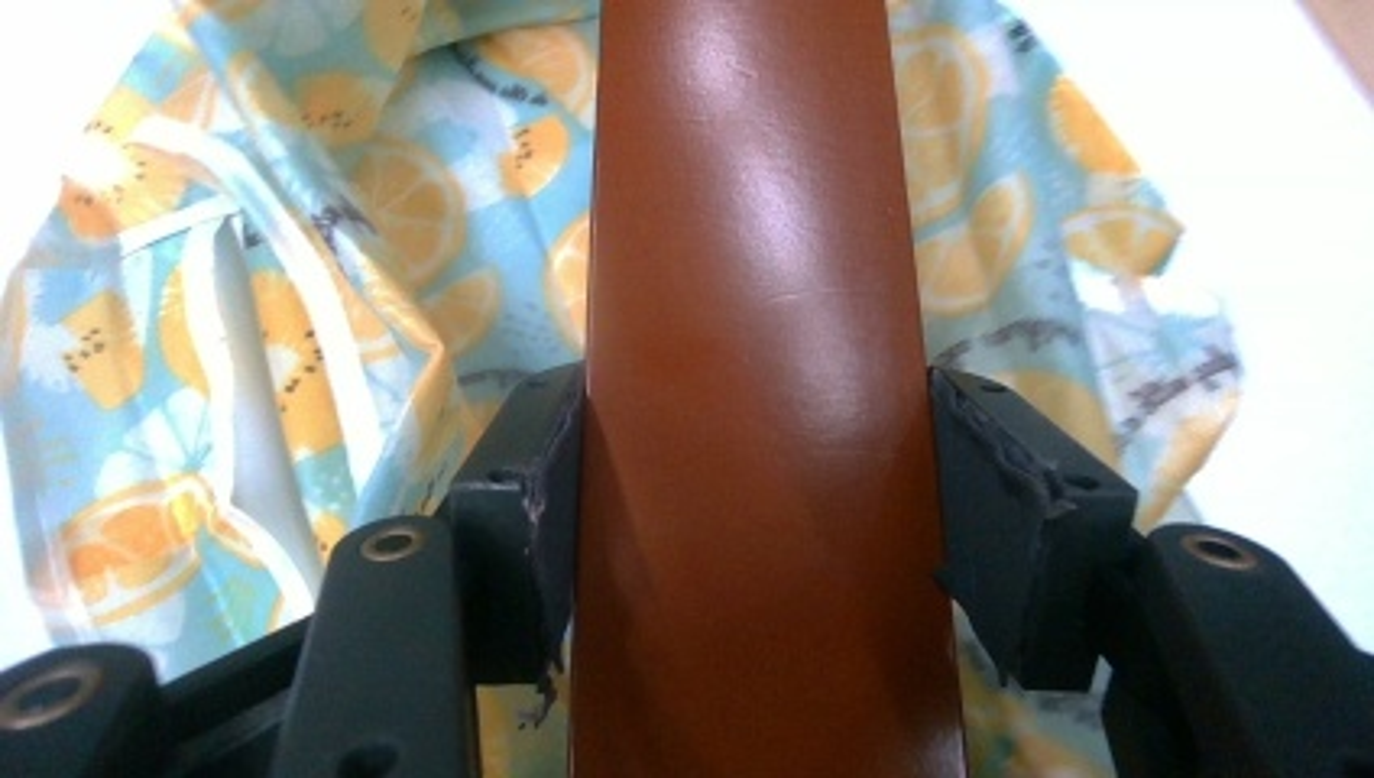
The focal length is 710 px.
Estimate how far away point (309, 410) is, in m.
0.160
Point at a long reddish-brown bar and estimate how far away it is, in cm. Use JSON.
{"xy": [766, 646], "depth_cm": 7.7}
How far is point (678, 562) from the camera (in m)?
0.080
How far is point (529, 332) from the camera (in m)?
0.190
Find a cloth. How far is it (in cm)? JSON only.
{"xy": [299, 280], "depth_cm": 16.4}
